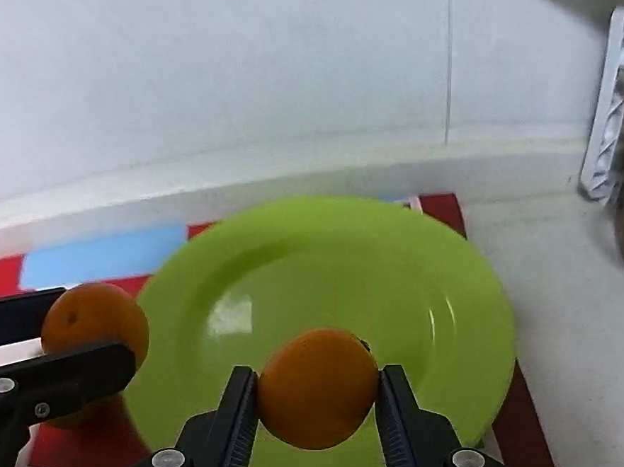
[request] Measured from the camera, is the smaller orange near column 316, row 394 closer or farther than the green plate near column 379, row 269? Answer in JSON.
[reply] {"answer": "closer"}
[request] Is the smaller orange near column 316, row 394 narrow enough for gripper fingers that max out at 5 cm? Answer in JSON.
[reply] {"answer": true}
